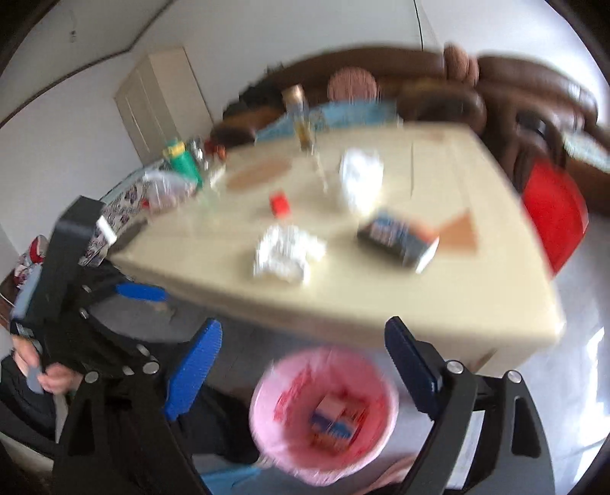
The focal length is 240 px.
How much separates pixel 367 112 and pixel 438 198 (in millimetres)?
1077

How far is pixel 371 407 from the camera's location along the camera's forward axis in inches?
15.56

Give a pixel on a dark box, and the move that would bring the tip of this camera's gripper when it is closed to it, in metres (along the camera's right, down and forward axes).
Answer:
[397, 236], offset (0.112, -0.061, 0.133)

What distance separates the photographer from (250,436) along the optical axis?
16.18 inches

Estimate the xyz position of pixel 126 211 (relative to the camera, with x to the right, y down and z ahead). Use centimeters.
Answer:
(-137.9, -35.9, 144.1)

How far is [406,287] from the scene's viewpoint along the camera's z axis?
0.242m

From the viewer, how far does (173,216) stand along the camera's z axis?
2.025 ft

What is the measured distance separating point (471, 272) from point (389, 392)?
232 mm

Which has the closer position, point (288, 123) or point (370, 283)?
point (370, 283)

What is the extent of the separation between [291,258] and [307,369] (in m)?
0.284

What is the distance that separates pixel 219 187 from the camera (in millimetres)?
666

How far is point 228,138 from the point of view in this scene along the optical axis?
1527mm

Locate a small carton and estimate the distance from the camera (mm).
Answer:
(336, 421), 455 mm

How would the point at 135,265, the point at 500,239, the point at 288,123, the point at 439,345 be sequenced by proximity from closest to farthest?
1. the point at 439,345
2. the point at 500,239
3. the point at 135,265
4. the point at 288,123

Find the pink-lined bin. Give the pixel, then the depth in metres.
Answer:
[267,381], 0.395 metres

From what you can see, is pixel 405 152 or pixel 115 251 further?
pixel 115 251

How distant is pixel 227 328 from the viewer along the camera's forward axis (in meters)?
0.863

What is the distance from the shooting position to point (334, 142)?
70.1 cm

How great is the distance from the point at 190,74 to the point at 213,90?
0.443 meters

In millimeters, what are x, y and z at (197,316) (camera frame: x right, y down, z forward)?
(-470, 264, 955)
